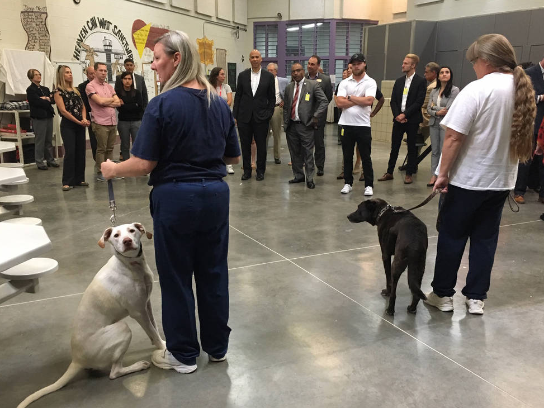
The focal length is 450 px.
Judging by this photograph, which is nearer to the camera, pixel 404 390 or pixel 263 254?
pixel 404 390

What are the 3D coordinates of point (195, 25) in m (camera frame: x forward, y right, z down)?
(12.34, -2.05, -4.81)

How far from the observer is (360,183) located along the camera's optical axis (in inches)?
251

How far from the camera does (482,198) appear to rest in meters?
2.54

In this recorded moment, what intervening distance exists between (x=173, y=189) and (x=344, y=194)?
159 inches

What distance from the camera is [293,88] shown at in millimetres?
6073

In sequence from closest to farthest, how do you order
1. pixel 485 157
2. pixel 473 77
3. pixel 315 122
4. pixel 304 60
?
pixel 485 157
pixel 315 122
pixel 473 77
pixel 304 60

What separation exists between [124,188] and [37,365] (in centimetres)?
401

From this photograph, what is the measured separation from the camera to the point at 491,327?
103 inches

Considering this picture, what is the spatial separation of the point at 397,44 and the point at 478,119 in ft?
31.9

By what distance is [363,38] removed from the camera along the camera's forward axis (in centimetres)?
1217

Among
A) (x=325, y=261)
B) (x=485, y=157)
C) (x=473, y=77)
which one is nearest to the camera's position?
(x=485, y=157)

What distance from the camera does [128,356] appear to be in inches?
91.6

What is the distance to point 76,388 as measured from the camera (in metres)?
2.07

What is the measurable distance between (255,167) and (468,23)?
6958mm

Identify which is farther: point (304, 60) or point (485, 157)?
point (304, 60)

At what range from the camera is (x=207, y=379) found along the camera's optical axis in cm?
214

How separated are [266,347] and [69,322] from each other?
3.86ft

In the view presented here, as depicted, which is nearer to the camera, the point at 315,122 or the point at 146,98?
the point at 315,122

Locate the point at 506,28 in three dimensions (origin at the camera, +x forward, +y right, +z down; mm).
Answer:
(9850, 5114, -3816)

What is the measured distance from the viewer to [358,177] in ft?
22.1

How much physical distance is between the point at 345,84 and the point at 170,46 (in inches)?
162

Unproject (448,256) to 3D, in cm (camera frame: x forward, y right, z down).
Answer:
(273, 106, 32)
